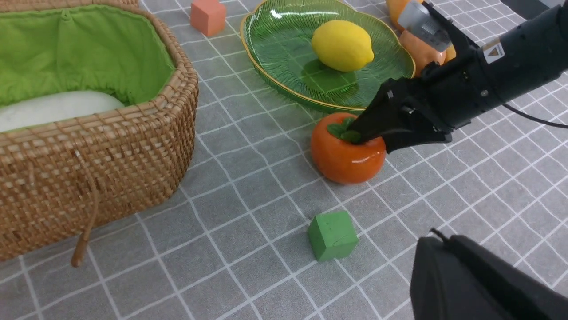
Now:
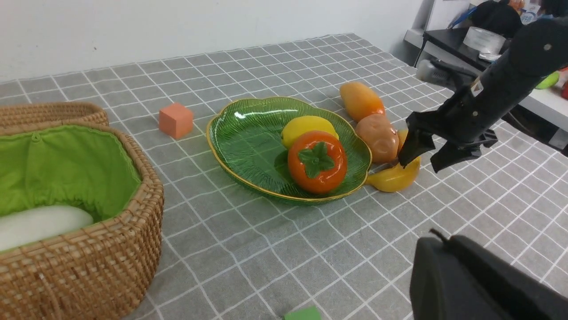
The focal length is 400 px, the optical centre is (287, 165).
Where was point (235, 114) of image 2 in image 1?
[270, 12]
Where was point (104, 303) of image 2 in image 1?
[139, 189]
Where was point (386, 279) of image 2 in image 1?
[417, 193]
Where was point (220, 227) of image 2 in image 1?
[252, 130]
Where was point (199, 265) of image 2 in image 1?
[231, 164]
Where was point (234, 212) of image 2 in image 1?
[266, 116]
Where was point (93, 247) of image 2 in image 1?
[128, 129]
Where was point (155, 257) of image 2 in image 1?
[189, 150]
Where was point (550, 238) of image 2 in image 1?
out of view
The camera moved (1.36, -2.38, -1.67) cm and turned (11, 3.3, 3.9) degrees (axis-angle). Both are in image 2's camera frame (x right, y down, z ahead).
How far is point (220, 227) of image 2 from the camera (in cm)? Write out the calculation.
Same point in image 1: (252, 130)
Lens distortion: small
With the camera's turn undone = (252, 130) rotated by (-11, -3.3, -3.9) degrees = (229, 210)
Disparity in y = 210 − 227 = -17 px
Pixels from centre = 210 − 165 = 45 px
Depth = (focal length × move down − pixels from centre × move ahead) ÷ disparity = (400 × (-2.38) − 45 × (-1.67)) ÷ (-17) = (-952 − (-75.15)) ÷ (-17) = -876.85 ÷ (-17) = 51.6 cm
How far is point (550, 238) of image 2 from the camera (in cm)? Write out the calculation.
Same point in image 1: out of view, so can't triangulate
Depth by eye ≈ 65.6 cm
